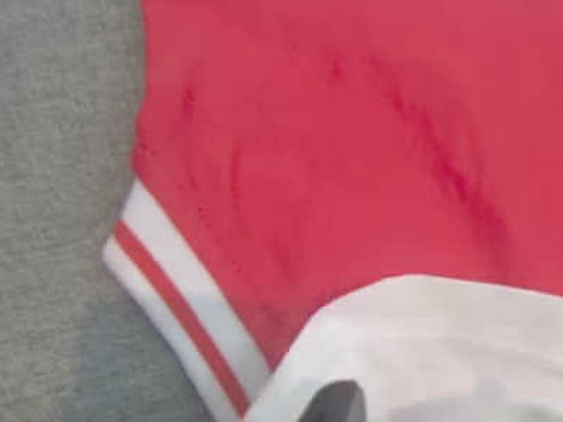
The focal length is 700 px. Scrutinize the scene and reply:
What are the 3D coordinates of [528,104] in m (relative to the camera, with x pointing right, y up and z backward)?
(0.063, 0.029, -0.182)

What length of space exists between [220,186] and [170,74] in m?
0.027

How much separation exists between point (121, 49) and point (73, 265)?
5.0 centimetres

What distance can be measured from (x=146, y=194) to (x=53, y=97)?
0.104 ft

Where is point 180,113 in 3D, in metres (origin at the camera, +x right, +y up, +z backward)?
(-0.020, 0.020, -0.167)

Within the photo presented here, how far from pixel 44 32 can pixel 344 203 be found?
2.87 inches

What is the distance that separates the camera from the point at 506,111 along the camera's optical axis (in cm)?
18.0

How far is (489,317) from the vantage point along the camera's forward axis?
141 millimetres

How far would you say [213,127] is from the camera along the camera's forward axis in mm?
167

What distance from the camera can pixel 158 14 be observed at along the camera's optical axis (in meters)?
0.179

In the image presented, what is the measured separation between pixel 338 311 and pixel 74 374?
5.5cm

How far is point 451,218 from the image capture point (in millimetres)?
171

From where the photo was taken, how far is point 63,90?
0.576ft

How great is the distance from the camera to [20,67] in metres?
0.176

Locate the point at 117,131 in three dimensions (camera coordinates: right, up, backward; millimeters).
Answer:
(-33, 16, -174)

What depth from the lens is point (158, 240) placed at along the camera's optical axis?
0.160m

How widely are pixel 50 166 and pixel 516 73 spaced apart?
0.111 meters

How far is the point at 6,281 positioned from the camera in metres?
0.163
